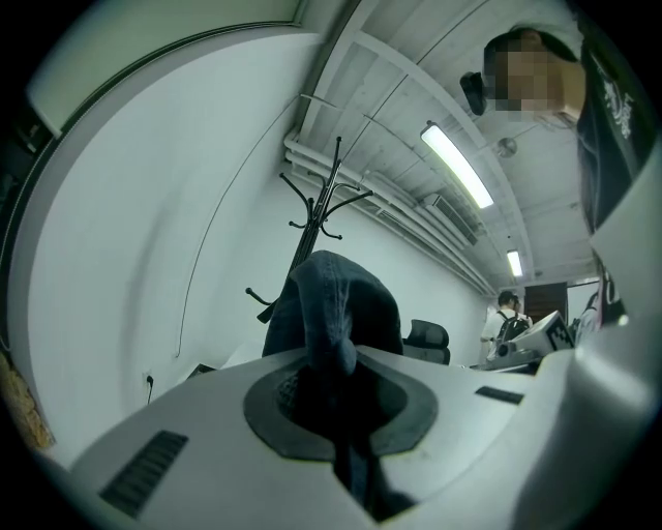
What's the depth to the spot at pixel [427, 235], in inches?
88.5

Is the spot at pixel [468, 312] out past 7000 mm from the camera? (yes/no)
No

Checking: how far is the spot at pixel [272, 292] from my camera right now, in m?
1.603

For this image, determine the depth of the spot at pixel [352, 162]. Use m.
1.848

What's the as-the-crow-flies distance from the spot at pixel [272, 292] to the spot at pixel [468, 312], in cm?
434.5

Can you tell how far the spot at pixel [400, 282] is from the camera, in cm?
228.6

